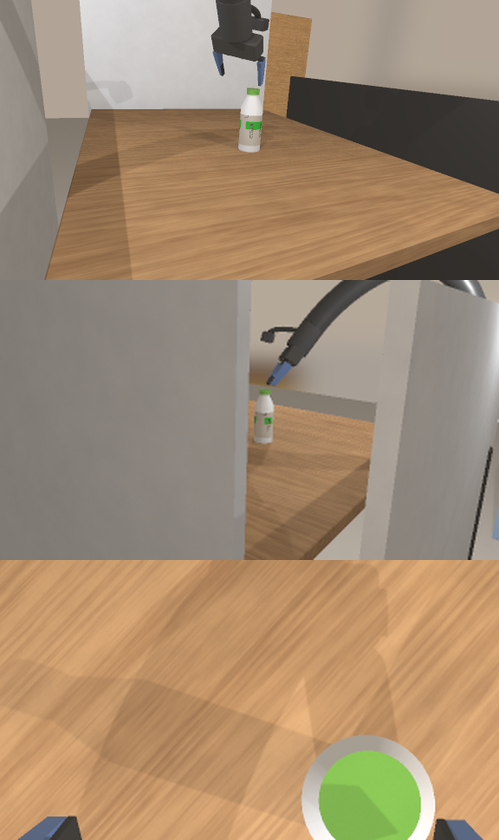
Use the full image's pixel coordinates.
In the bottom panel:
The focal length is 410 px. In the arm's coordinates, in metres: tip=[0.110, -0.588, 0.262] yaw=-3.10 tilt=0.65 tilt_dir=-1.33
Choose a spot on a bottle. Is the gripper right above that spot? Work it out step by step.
Bottle: at (367, 802)
Spot straight below the gripper: (319, 811)
Offset right in the image ≈ 0.029 m
Offset up in the image ≈ 0.007 m
Image right, in the arm's axes = (cos(yaw), sin(yaw)) = (cos(-3.10), sin(-3.10)) = (-0.999, -0.042)
Image up, in the arm's axes = (-sin(yaw), cos(yaw)) = (0.042, -0.999)
Move = offset right × image right + offset up × image up = 0.029 × (-0.999, -0.042) + 0.007 × (0.042, -0.999) = (-0.029, -0.008) m
Goal = tip + move = (0.110, -0.588) + (-0.029, -0.008) = (0.081, -0.596) m
Length of the move = √((-0.029)² + (-0.008)²) = 0.030 m
Lined up (within 0.02 m)? 0.030 ≥ 0.02, so no
